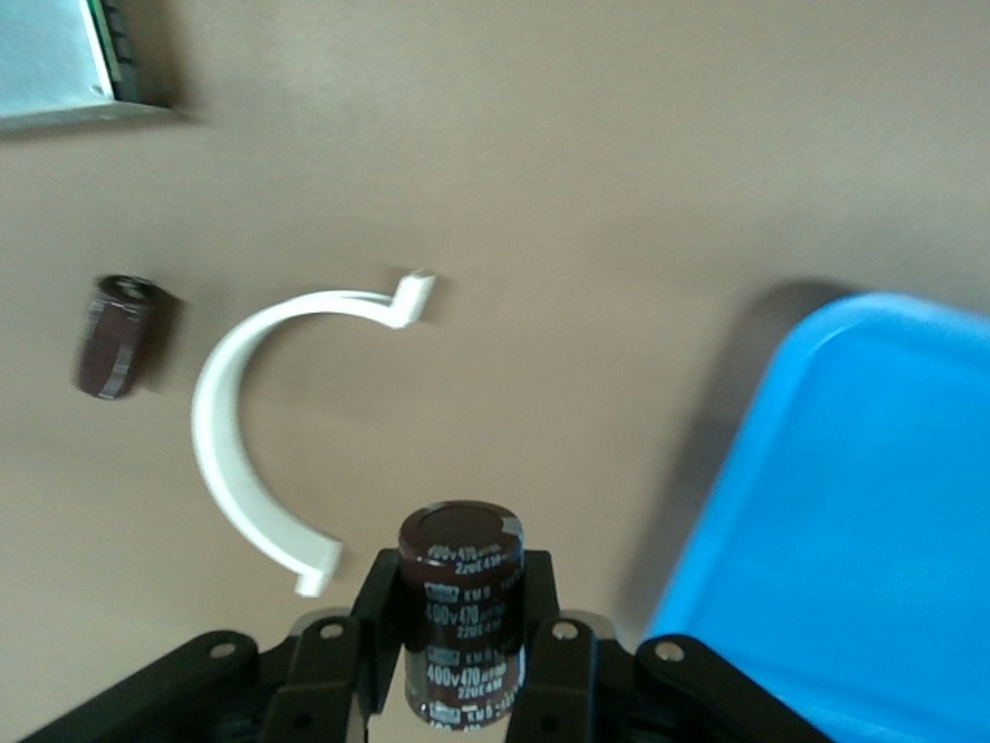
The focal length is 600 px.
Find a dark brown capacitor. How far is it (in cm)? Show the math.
Position in the image: (126, 302)
Edges: (96, 397), (134, 277)
Size in pixels = sqrt((134 - 96)**2 + (397 - 277)**2) = 126 px
Real size ~ 6.7 cm
Distance = focal length * real size / size in pixels = 600 * 6.7 / 126 = 31.9 cm
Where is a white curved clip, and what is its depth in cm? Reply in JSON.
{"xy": [311, 553], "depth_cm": 34.1}
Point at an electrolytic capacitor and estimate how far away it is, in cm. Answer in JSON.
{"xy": [458, 545], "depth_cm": 13.0}
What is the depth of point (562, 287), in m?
0.29
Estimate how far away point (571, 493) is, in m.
0.32
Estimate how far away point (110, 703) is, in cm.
9.5
